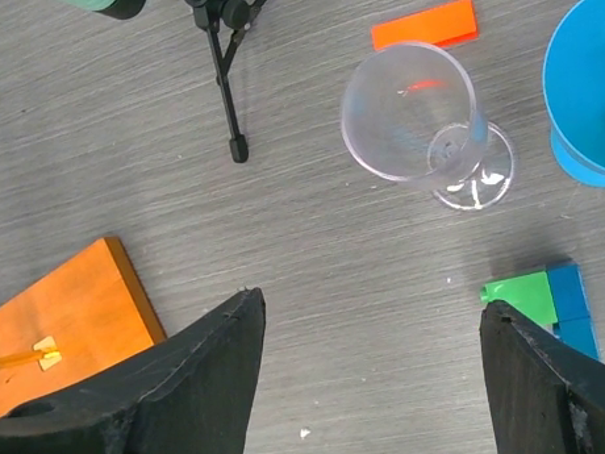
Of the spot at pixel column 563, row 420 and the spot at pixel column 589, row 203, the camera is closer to the spot at pixel column 563, row 420.
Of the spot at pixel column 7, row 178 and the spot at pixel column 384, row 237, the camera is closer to the spot at pixel column 384, row 237.
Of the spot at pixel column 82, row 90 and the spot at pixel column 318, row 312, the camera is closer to the spot at pixel column 318, row 312.
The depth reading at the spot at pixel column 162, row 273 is 51.3 cm.
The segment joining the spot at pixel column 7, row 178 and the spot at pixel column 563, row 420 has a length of 60.0 cm.
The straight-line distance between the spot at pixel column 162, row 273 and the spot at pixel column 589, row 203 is 35.3 cm.
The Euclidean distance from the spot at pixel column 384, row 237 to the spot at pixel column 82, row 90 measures 31.3 cm.
